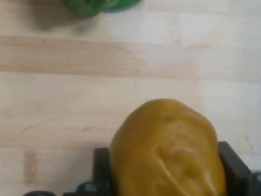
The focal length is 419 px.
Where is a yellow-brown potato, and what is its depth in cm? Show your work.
Pixel: (171, 164)
Opposite edges: (112, 174), (221, 161)
Apparent span = sqrt((221 - 112)^2 + (174 - 161)^2) = 110 px
Actual span: about 4.1 cm
Distance = focal length * actual span / apparent span = 419 * 4.1 / 110 = 15.6 cm
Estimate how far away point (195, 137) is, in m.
0.16
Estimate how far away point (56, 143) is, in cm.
25.6
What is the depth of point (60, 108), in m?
0.26
